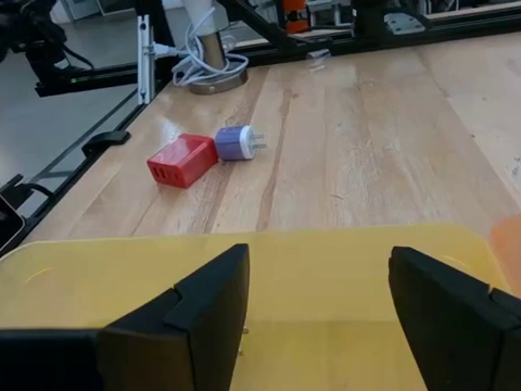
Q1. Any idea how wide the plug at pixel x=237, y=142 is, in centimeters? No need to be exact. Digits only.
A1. 3

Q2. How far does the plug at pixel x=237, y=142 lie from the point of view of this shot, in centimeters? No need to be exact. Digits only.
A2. 35

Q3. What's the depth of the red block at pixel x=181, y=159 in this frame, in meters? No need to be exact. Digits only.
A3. 0.33

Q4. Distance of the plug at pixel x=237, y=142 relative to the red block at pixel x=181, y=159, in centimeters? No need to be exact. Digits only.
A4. 6

